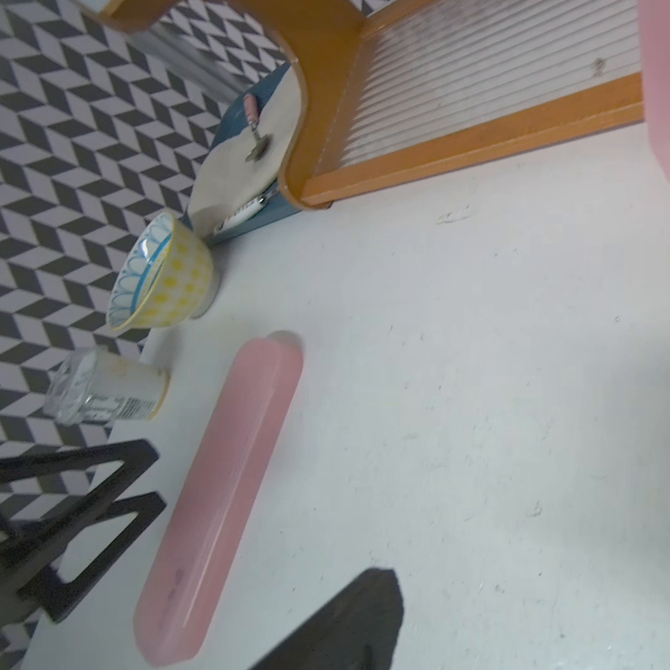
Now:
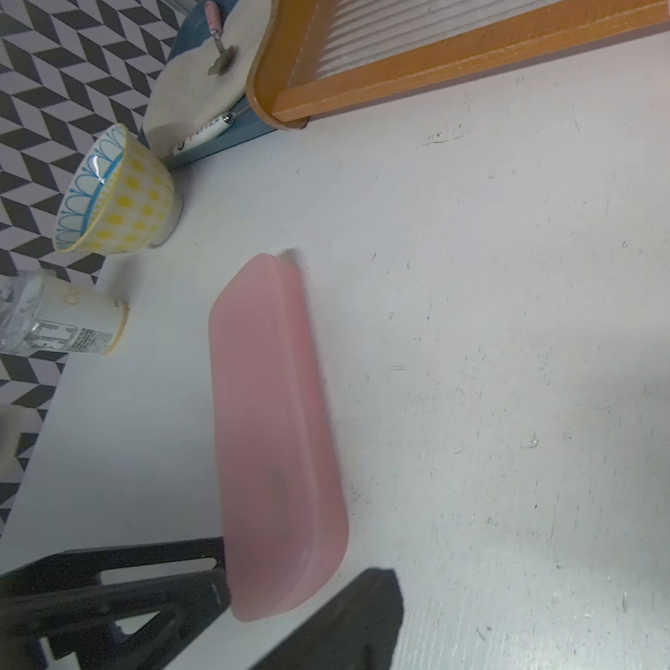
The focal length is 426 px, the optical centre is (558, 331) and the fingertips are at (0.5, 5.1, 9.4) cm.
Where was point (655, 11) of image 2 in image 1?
[635, 109]
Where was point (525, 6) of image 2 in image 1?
[522, 103]
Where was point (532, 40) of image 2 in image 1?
[528, 135]
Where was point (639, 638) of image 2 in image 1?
out of view
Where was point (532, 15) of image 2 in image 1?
[529, 112]
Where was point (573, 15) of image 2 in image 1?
[564, 112]
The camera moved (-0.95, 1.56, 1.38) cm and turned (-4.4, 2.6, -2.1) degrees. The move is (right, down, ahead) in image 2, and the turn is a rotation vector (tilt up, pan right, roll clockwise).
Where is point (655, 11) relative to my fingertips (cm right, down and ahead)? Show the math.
Match in image 1: (635, 109)
Lens distortion: small
Without the rotation = (635, 109) rotated by (4.4, -2.6, 2.1) degrees = (627, 70)
Disparity in y = 70 − 11 = 59 px
Pixels from centre = 70 − 331 = -261 px
Depth = (focal length × move down − pixels from centre × move ahead) ÷ disparity = (426 × 1.56 − (-261) × 1.38) ÷ 59 = (664.56 − (-360.18)) ÷ 59 = 1024.74 ÷ 59 = 17.4 cm
Right of the camera ≈ 3.9 cm
Down from the camera ≈ -12.3 cm
From the fingertips = (right, down, depth) − fingertips = (3.9, -12.3, 17.4) − (0.5, 5.1, 9.4) = (3.4, -17.4, 8.0) cm
Would closing now pinch that exact spot? no
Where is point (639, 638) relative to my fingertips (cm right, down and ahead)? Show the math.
Match in image 1: out of view, so can't triangulate
Depth by eye ≈ 14.5 cm
Right of the camera ≈ 2.7 cm
Down from the camera ≈ 9.8 cm
From the fingertips = (right, down, depth) − fingertips = (2.7, 9.8, 14.5) − (0.5, 5.1, 9.4) = (2.2, 4.7, 5.1) cm
Would closing now pinch that exact spot? no
